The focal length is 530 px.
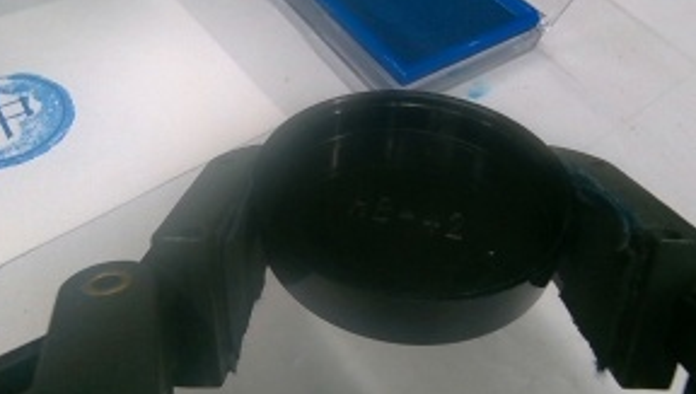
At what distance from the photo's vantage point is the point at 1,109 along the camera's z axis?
180mm

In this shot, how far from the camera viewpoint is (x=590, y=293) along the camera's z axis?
79 millimetres

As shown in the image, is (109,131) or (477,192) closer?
(477,192)

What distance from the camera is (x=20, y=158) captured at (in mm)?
170

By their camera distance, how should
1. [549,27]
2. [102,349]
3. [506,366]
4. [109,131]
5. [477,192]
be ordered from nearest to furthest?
[102,349] → [477,192] → [506,366] → [109,131] → [549,27]

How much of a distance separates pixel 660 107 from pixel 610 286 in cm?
19.1

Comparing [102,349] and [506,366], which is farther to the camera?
[506,366]

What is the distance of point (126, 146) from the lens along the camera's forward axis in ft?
0.584

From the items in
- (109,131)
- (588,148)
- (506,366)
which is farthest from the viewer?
(588,148)

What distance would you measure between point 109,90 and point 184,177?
0.049 m

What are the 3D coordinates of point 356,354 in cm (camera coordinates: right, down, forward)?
(0.3, 4.4, 14.9)

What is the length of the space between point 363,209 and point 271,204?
0.016m

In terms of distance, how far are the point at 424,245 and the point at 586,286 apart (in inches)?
1.00

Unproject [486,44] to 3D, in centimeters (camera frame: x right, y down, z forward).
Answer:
(5.7, -6.3, 21.2)

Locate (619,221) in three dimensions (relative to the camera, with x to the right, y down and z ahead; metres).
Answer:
(0.037, 0.003, 0.071)

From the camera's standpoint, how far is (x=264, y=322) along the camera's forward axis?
0.151 m

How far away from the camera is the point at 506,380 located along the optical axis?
0.493ft

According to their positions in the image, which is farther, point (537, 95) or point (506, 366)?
point (537, 95)

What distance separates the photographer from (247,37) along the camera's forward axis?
0.216 meters

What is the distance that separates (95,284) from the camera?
0.210ft

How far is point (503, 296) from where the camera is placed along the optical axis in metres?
0.071

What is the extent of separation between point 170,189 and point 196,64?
6.0cm

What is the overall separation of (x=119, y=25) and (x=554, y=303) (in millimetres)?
193
